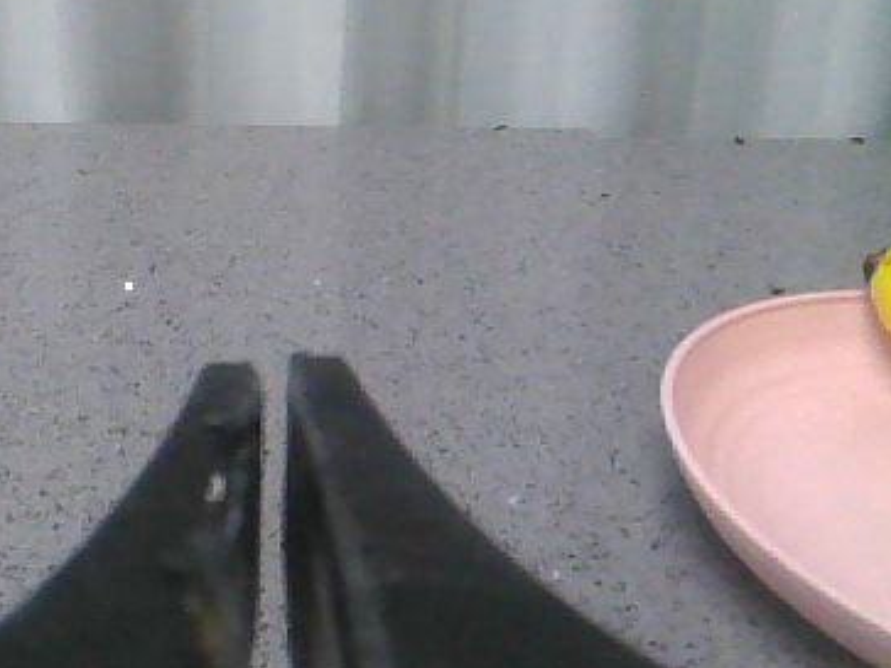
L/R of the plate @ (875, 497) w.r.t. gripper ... right
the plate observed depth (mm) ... 348
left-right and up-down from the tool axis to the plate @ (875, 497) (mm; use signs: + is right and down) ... [176, 140]
